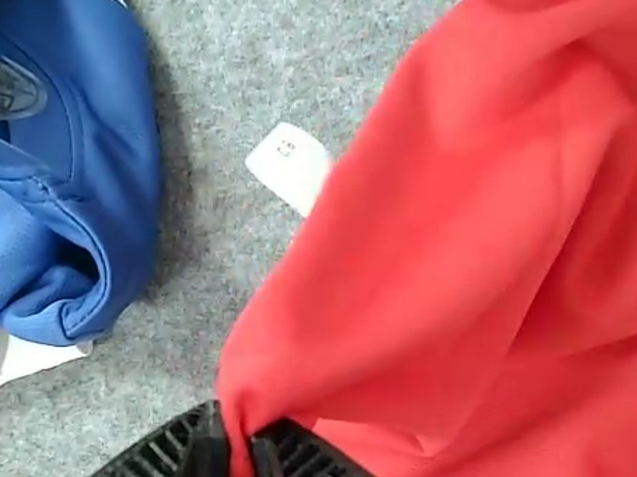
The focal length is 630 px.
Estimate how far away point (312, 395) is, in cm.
13.2
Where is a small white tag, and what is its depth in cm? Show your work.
Location: (293, 160)
Edges: (273, 191), (315, 139)
Span in pixels = √((315 - 273)² + (191 - 139)²) = 67 px
True span ≈ 2.2 cm
Distance from the camera = focal length · true span / span in pixels = 630 · 2.2 / 67 = 20.7 cm
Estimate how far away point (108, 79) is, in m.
0.209
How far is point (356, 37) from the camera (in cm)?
21.0
